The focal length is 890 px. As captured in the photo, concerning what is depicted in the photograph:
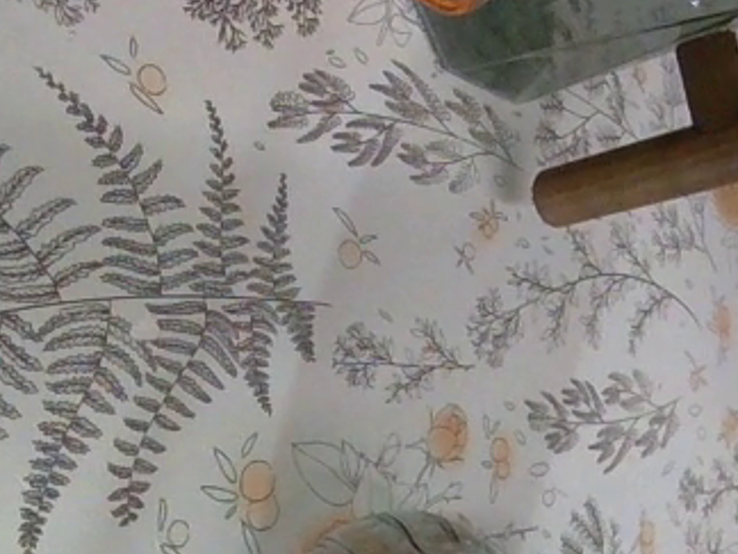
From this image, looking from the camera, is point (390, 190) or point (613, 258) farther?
point (613, 258)

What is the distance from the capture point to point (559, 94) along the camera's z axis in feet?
1.082

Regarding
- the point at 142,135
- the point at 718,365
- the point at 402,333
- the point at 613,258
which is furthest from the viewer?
the point at 718,365

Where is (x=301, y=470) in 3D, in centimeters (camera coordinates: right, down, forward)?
(-1.7, 5.0, 22.9)

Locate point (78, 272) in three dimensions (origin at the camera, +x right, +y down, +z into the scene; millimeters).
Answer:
(-63, -1, 189)

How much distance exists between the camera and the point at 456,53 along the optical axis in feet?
0.907

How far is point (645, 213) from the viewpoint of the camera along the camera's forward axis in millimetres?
368

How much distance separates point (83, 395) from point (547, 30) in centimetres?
16.3

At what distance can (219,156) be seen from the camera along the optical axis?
21.8cm

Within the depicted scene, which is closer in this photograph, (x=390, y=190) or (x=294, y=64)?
(x=294, y=64)

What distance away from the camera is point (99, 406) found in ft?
0.624

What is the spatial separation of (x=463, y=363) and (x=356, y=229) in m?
0.060

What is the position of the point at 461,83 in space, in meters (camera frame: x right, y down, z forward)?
(0.030, -0.063, 0.289)

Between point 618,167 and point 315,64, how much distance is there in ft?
0.313

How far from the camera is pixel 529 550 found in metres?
0.296

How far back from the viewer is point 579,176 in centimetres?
27.4

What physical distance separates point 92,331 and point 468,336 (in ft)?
0.421

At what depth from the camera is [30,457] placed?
179 millimetres

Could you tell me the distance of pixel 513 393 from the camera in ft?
0.971

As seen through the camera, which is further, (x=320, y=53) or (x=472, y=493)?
(x=472, y=493)

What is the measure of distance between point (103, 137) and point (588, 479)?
0.215 metres

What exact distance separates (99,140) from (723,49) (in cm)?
17.1

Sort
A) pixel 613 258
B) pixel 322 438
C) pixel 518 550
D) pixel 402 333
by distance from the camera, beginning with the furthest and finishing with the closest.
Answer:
pixel 613 258 → pixel 518 550 → pixel 402 333 → pixel 322 438
